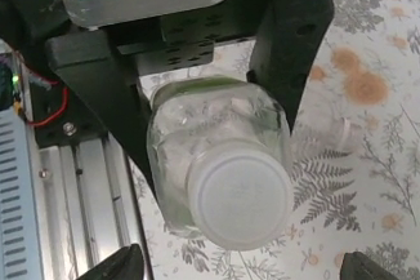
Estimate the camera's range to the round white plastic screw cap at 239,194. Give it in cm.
about 15.3 cm
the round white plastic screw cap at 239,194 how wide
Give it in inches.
about 1.2 in
